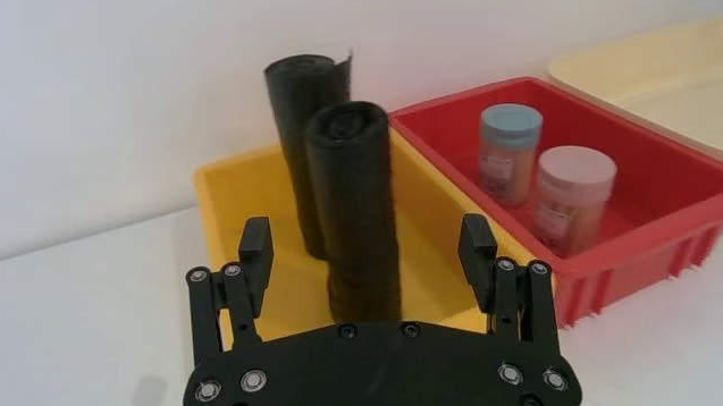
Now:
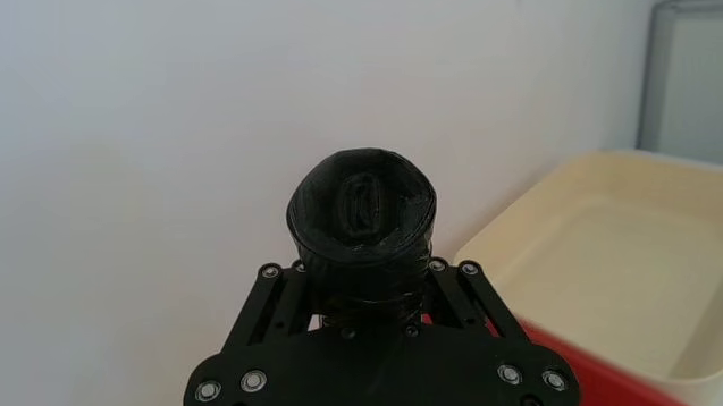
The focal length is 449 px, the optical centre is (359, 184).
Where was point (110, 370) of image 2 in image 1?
[222, 47]
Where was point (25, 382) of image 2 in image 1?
[165, 25]
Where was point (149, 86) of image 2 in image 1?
out of view
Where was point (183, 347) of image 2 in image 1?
[277, 56]
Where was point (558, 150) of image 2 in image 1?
[687, 18]
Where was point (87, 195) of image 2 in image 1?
out of view
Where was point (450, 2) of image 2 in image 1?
out of view
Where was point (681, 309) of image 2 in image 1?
out of view
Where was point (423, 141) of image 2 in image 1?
out of view
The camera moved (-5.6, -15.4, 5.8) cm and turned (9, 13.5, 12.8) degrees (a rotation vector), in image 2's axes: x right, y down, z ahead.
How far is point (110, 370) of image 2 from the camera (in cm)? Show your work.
Match in image 1: (222, 47)
Lens distortion: small
Without the rotation = (222, 47) rotated by (-9, -13.5, -12.8) degrees = (80, 158)
Shift in y = 158 - 370 = -212 px
Pixels from centre = 158 - 184 = -26 px
Depth = (focal length * move down - pixels from centre * move ahead) / shift = (449 * (-15.4) - (-26) * 5.8) / (-212) = (-6914.6 - (-150.8)) / (-212) = -6763.8 / (-212) = 31.9 cm
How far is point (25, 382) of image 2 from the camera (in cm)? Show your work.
Match in image 1: (165, 25)
Lens distortion: small
Without the rotation = (165, 25) rotated by (-9, -13.5, -12.8) degrees = (6, 147)
Shift in y = 147 - 382 = -235 px
Pixels from centre = 147 - 184 = -37 px
Depth = (focal length * move down - pixels from centre * move ahead) / shift = (449 * (-15.4) - (-37) * 5.8) / (-235) = (-6914.6 - (-214.6)) / (-235) = -6700 / (-235) = 28.5 cm
